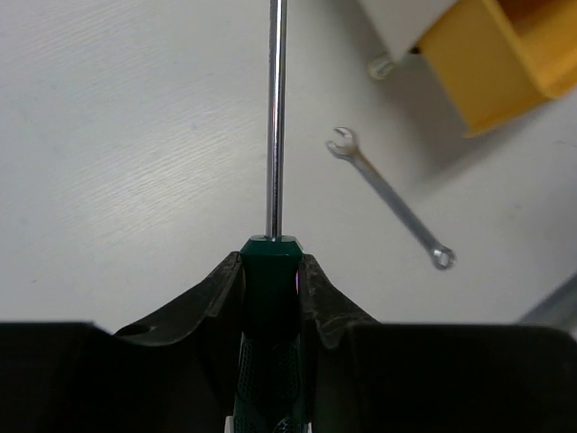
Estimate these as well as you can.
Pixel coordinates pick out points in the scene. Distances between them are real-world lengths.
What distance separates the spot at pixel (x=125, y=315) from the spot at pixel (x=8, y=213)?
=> 131 mm
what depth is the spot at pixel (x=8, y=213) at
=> 312 mm
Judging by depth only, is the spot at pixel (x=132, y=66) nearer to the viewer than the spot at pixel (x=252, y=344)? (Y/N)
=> N
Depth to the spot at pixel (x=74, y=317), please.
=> 317 mm
